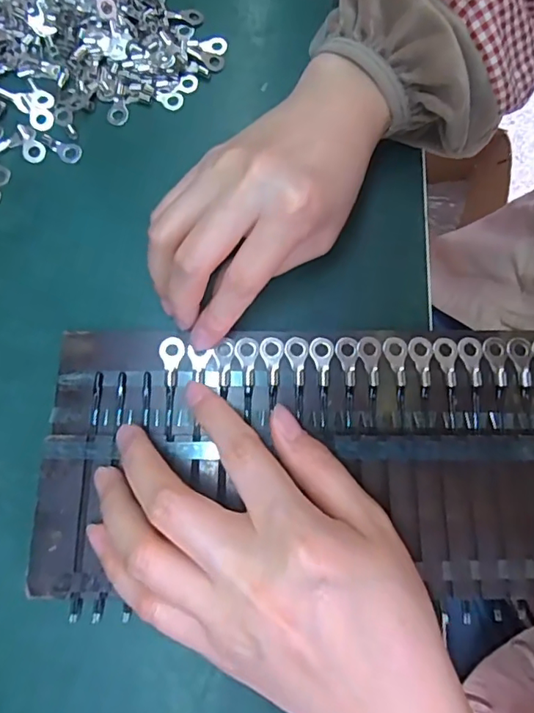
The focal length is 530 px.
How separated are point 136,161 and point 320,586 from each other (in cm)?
22.5

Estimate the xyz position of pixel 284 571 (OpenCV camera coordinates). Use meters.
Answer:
(0.006, 0.072, 0.202)

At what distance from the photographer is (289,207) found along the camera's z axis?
210 mm

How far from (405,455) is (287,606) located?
0.084 metres

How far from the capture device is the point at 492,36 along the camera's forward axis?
0.234 m

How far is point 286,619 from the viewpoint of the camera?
204 millimetres

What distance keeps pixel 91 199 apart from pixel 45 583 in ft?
0.596

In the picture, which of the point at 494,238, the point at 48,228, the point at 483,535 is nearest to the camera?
the point at 483,535

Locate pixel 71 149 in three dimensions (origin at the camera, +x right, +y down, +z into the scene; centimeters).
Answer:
(-11.0, -11.7, 28.3)

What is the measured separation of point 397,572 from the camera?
0.214 metres

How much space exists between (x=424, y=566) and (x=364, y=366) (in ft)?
0.286

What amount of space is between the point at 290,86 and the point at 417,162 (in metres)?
0.088

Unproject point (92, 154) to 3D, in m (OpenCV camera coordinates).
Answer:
(-0.099, -0.115, 0.284)

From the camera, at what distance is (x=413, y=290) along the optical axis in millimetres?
274

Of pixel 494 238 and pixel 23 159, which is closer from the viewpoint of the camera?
pixel 23 159

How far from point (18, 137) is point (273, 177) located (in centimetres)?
16.6

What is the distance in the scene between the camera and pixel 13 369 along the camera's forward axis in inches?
10.53

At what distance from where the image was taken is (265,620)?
204 mm

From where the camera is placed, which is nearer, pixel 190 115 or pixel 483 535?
pixel 483 535

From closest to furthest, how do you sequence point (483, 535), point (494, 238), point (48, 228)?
point (483, 535) → point (48, 228) → point (494, 238)

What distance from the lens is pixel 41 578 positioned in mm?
247

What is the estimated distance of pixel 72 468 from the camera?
25.2cm

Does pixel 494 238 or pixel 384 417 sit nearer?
pixel 384 417
